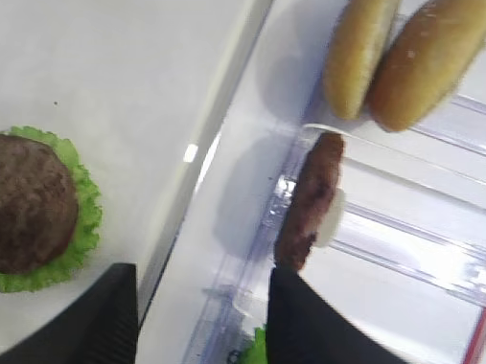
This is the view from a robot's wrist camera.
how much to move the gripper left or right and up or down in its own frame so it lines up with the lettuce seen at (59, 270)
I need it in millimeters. left: 102 millimeters and down: 101 millimeters
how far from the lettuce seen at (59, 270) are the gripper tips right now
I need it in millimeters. 229 millimeters
